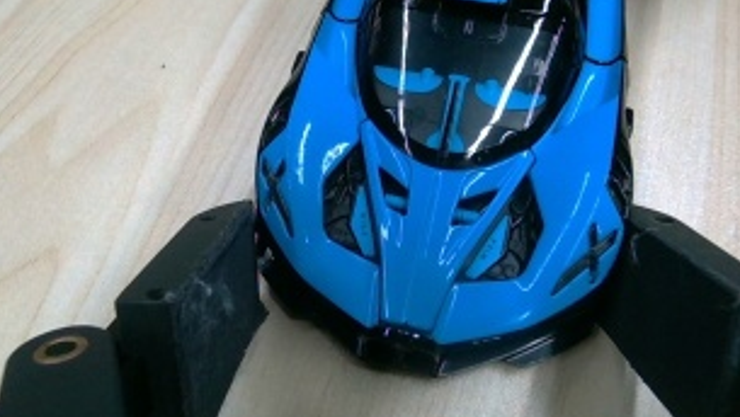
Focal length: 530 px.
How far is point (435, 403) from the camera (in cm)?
9.7
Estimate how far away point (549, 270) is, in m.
0.079
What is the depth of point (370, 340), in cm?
7.9
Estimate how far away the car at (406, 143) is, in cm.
8.8
